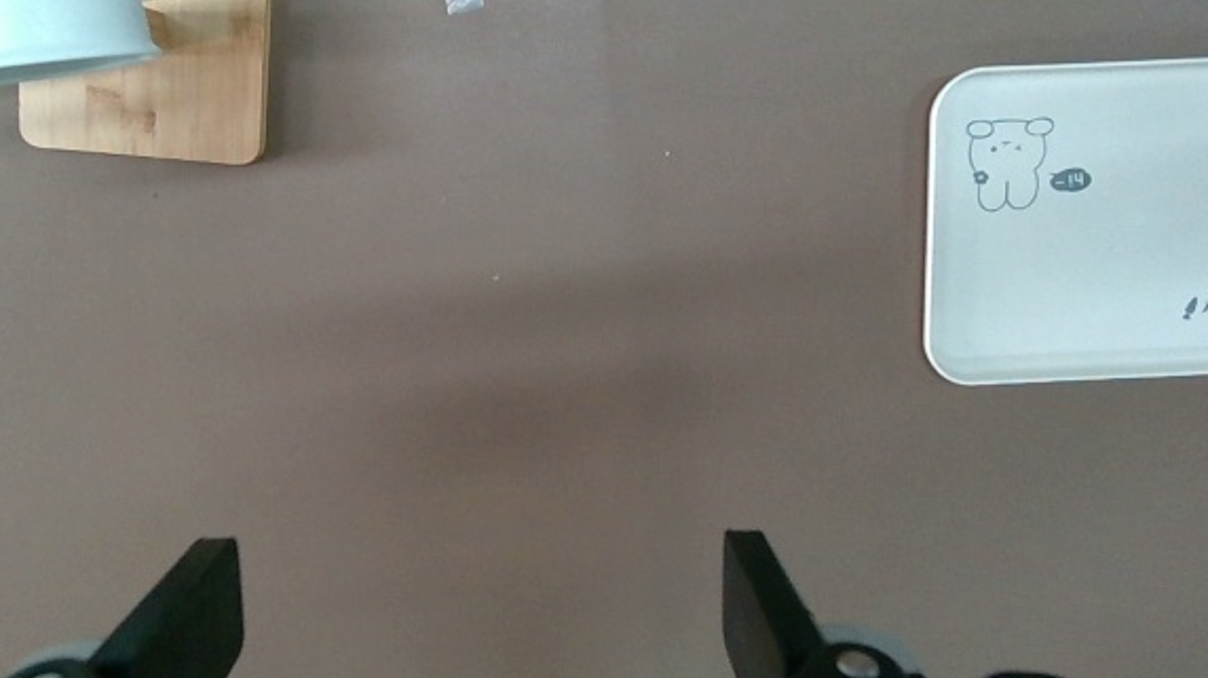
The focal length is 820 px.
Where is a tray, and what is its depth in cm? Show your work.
Location: (1069, 170)
Edge pixels: (1065, 66), (1065, 379)
Span in pixels = 379 - 66 = 313 px
Actual span ≈ 21.8 cm
Distance = focal length × actual span / span in pixels = 820 × 21.8 / 313 = 57.1 cm
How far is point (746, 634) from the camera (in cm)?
13.1
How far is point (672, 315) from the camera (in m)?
0.570
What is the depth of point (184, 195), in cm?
55.6
